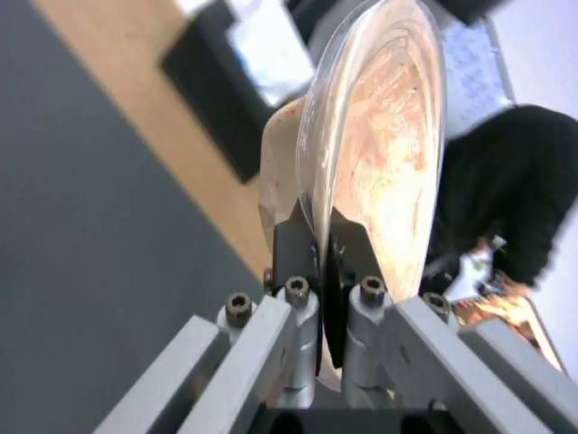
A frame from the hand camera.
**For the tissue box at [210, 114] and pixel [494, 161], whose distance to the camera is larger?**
Pixel [494, 161] sits farther back.

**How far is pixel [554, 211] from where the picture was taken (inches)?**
35.8 inches or so.

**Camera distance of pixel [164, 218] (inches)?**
I'd estimate 14.2 inches.

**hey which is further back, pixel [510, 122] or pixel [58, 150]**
Looks like pixel [510, 122].

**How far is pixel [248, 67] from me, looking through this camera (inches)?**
18.4 inches from the camera.

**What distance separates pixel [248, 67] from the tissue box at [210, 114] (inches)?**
About 3.4 inches, straight-line.

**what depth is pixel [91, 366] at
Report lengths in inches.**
It's about 9.7 inches away.

